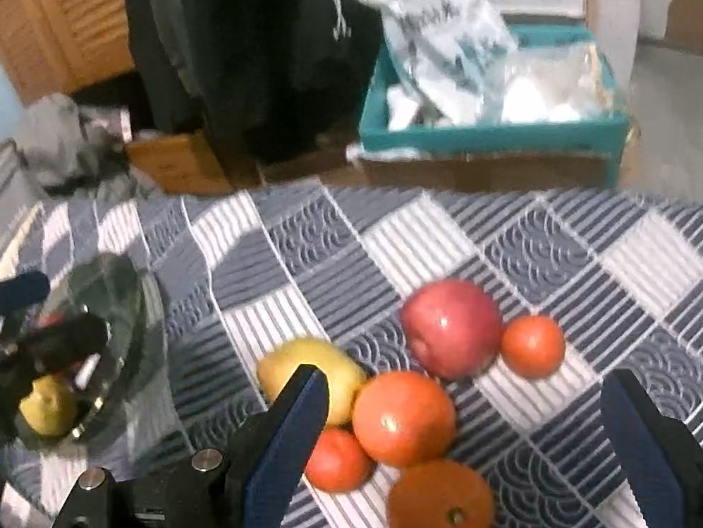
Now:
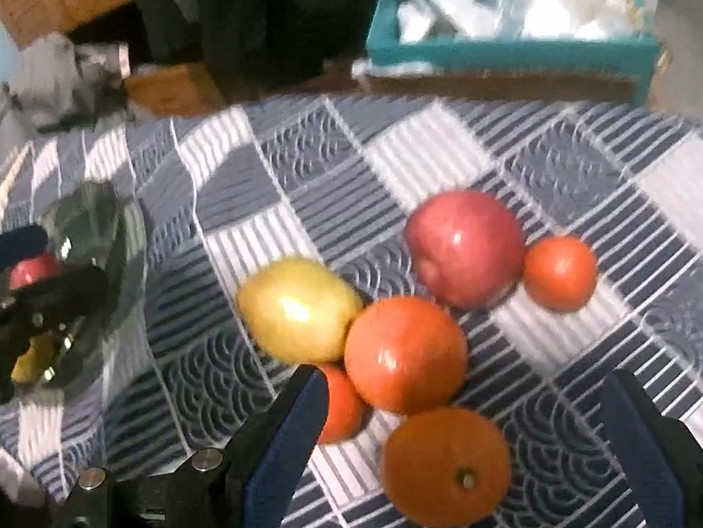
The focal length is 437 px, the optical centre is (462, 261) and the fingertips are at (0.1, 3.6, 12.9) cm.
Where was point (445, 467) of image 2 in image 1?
[439, 507]
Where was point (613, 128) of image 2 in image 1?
[580, 212]
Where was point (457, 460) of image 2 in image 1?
[449, 501]
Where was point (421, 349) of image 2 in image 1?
[416, 413]
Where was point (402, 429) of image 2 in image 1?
[402, 479]
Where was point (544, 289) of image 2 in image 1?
[519, 360]
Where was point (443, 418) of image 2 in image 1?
[436, 468]
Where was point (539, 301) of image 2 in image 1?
[515, 370]
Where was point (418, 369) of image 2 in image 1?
[414, 430]
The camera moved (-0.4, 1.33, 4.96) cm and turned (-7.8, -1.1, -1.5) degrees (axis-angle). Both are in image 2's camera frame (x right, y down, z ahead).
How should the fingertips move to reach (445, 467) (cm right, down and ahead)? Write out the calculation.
In image 1: (439, 507)
Lens distortion: too large to triangulate
Depth by eye: about 18.0 cm
Right of the camera: about -0.7 cm
Down from the camera: about 9.2 cm
From the fingertips = (right, down, depth) - fingertips = (-0.7, 9.2, 18.0) - (0.1, 3.6, 12.9) = (-0.8, 5.6, 5.1) cm
Between the fingers? no
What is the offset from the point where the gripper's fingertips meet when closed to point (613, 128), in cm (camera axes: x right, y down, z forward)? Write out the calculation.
In image 1: (580, 212)
Lens distortion: too large to triangulate
Depth by eye: about 31.8 cm
Right of the camera: about 11.9 cm
Down from the camera: about -10.5 cm
From the fingertips = (right, down, depth) - fingertips = (11.9, -10.5, 31.8) - (0.1, 3.6, 12.9) = (11.8, -14.1, 18.9) cm
Between the fingers? no
